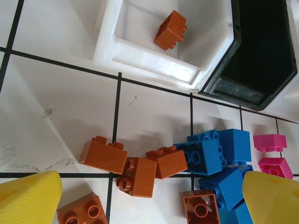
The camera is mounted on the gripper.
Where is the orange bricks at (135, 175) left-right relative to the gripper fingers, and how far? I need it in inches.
left by 0.5in
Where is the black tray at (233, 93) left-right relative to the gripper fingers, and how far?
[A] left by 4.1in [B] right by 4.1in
B
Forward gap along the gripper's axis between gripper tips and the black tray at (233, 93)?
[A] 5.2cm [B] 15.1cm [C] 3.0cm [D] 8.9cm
B
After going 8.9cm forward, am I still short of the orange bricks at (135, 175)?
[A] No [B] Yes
A
